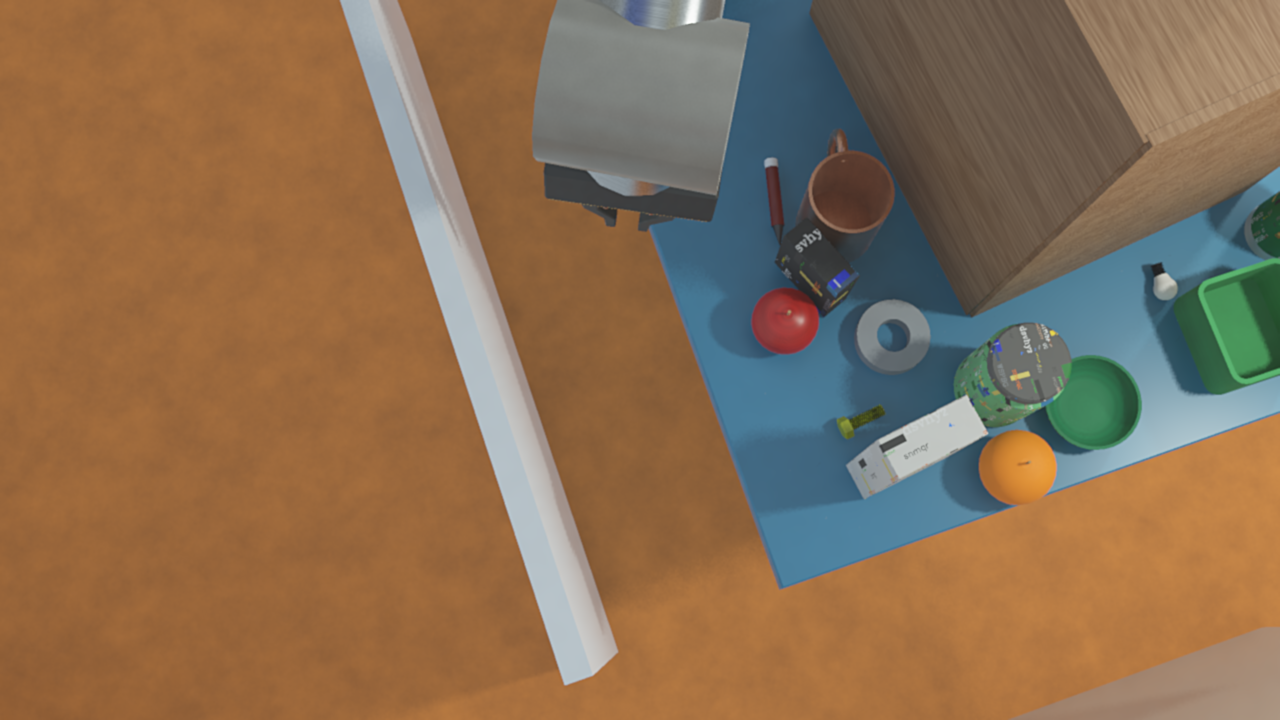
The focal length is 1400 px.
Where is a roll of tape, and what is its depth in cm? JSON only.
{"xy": [902, 319], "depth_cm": 132.3}
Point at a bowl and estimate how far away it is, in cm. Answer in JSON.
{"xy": [1096, 404], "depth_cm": 132.2}
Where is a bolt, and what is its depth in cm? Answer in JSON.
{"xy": [859, 421], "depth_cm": 130.9}
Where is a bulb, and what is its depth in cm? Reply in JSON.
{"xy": [1163, 283], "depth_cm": 132.8}
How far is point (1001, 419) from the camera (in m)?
1.271
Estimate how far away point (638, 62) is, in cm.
82.5
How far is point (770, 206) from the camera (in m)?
1.354
